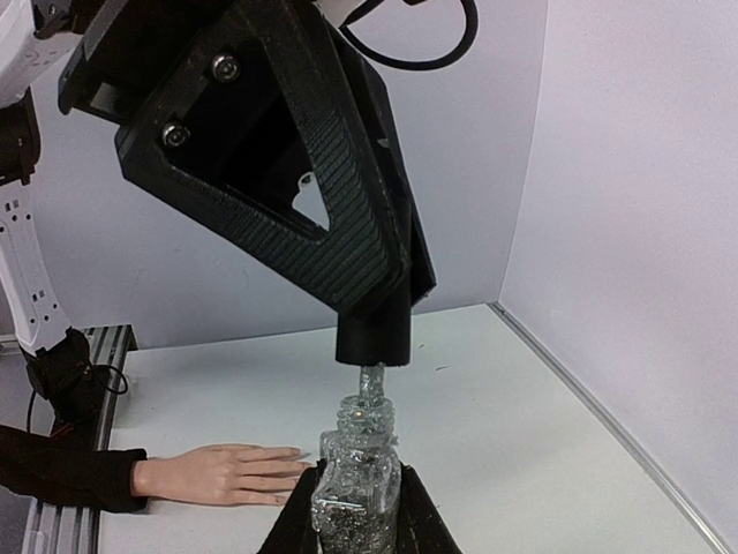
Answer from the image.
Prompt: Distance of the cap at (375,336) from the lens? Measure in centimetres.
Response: 7.9 centimeters

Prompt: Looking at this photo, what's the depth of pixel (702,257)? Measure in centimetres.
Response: 38.1 centimeters

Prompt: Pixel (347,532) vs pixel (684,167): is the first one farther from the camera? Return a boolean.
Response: False

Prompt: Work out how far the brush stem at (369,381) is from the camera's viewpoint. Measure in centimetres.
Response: 8.5 centimeters

